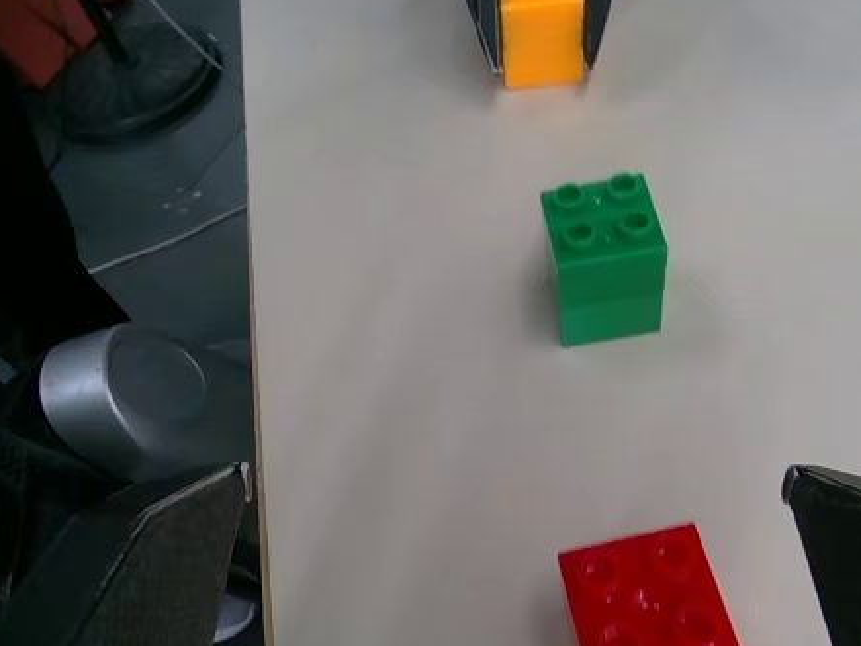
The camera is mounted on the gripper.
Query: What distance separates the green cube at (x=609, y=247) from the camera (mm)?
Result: 207
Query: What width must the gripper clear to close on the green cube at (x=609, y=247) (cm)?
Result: 3.0
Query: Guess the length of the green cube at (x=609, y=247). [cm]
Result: 4.4
